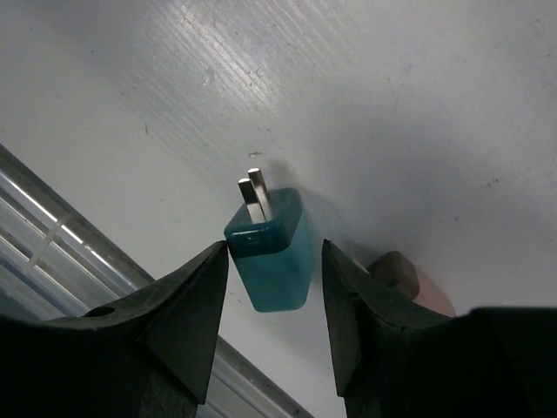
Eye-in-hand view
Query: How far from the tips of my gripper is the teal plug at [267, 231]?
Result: 1.6 cm in a straight line.
